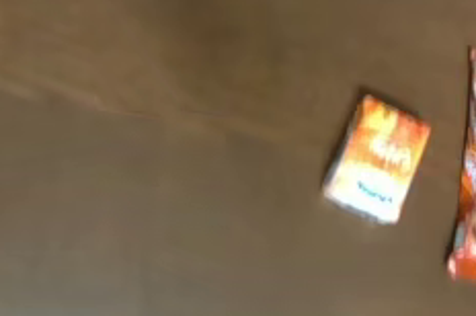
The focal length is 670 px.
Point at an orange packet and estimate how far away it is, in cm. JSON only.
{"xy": [370, 177], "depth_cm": 46.4}
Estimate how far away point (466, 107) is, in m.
0.515
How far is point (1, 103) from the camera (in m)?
0.473
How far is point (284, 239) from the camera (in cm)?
47.3
